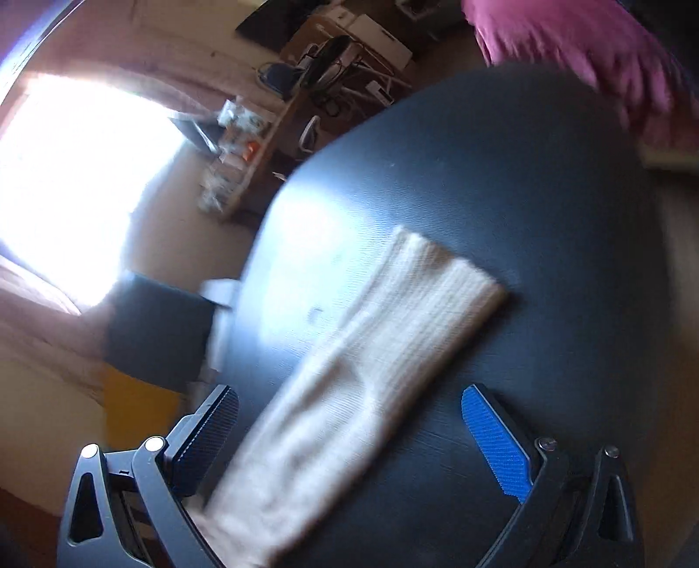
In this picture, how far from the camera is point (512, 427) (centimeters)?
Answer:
6.7
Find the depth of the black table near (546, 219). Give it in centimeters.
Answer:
9.0
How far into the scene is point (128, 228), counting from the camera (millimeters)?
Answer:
846
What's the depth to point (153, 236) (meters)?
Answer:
0.906
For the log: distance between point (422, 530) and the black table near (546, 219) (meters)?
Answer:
0.152
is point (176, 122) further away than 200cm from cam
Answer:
No
